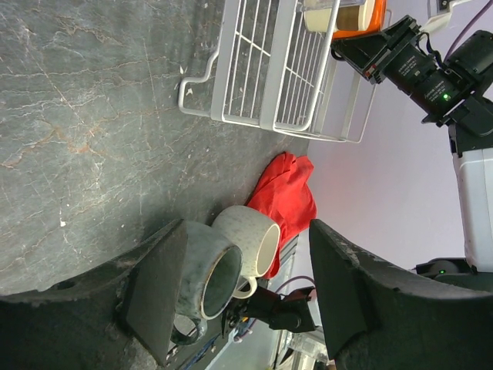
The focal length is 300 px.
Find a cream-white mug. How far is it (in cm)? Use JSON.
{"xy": [249, 229], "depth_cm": 39.5}
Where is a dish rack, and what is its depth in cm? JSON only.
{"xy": [276, 71], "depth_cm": 25.7}
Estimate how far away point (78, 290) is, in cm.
6.7
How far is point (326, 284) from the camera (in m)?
0.115
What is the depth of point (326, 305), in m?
0.114
